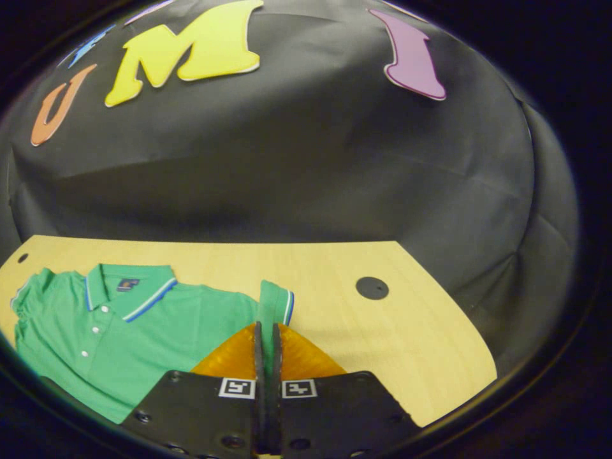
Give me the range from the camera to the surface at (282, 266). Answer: 31.6 centimetres
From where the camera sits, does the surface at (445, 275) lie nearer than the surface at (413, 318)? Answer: no
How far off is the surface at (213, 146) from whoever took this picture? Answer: 28.2 centimetres
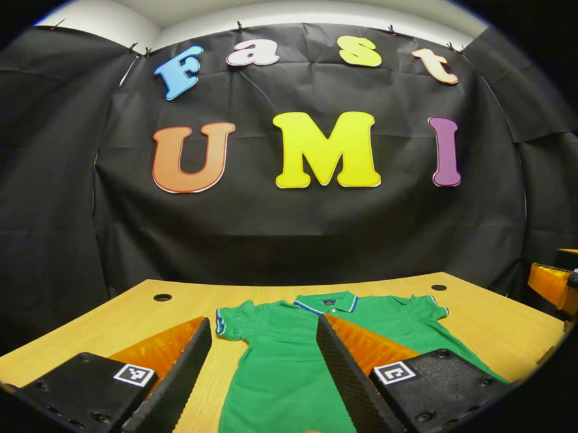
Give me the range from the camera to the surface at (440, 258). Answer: 62.5 centimetres
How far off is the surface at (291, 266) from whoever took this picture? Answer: 67.1 centimetres
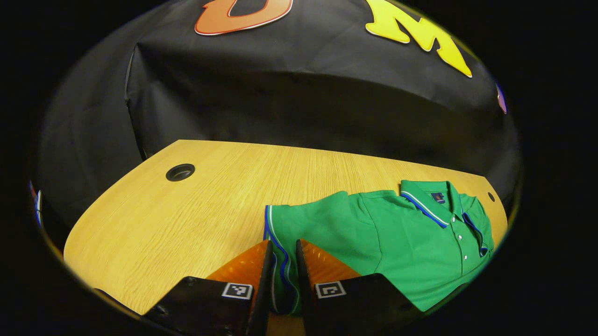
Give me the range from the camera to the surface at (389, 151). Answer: 37.8 centimetres
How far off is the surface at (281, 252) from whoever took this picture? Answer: 13.5 centimetres
